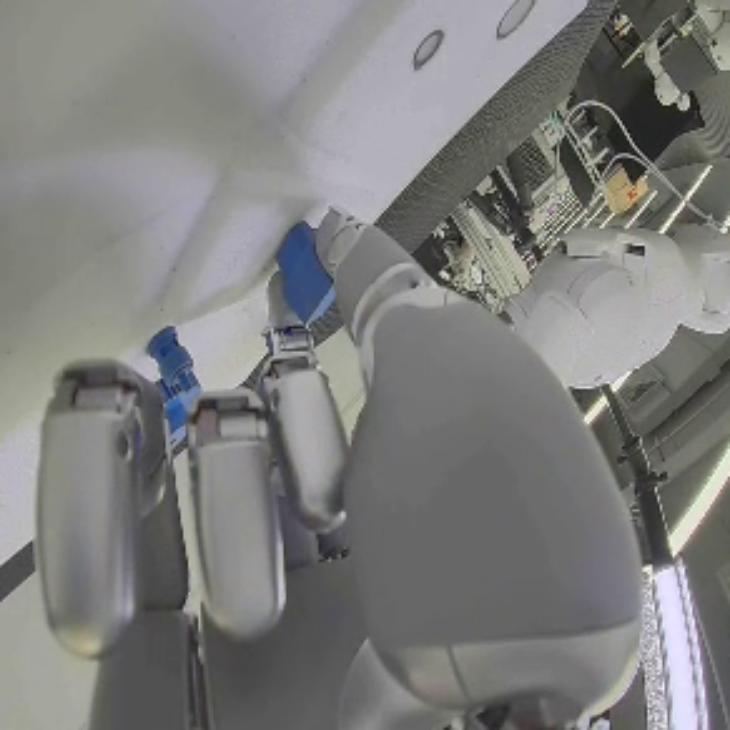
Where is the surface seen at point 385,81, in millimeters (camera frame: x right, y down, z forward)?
(6, -73, 94)

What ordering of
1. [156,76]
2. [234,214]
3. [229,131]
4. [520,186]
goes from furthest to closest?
1. [520,186]
2. [234,214]
3. [229,131]
4. [156,76]

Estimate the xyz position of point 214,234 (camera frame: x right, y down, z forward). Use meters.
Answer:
(-0.050, -0.034, 0.102)

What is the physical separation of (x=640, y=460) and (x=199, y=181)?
801 millimetres

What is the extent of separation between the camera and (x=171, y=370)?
125 millimetres

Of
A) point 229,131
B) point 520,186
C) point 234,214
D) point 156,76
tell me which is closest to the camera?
point 156,76

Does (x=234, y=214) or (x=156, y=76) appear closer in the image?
(x=156, y=76)

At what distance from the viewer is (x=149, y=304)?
4.04 inches

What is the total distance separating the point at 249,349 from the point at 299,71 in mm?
199

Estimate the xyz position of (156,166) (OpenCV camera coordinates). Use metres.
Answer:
(-0.048, -0.036, 0.064)

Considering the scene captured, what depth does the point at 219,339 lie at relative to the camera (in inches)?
7.28

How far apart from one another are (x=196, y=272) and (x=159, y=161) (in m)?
0.05

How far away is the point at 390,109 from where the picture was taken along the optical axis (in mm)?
111

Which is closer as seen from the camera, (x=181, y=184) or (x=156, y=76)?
(x=156, y=76)

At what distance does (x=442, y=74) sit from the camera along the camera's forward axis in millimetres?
111

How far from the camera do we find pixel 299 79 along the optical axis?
2.87 inches

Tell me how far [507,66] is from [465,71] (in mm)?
52

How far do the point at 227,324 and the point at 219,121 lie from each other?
0.397ft

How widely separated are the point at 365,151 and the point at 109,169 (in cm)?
9.8

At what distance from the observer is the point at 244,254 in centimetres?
12.7

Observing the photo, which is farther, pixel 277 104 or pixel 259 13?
pixel 277 104

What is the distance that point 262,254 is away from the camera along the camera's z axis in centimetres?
13.7

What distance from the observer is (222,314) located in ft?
0.53
